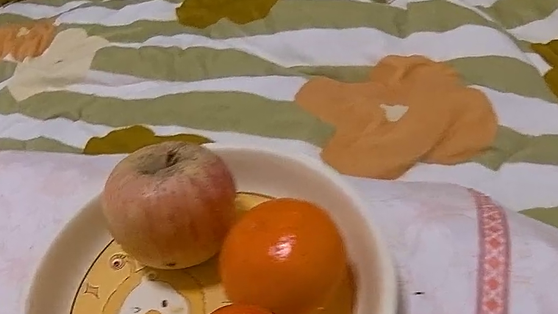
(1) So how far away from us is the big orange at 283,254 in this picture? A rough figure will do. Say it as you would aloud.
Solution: Twenty centimetres.
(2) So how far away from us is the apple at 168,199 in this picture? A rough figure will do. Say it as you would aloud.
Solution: Twenty-two centimetres.
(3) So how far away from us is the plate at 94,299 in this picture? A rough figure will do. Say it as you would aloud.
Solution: Twenty-six centimetres.
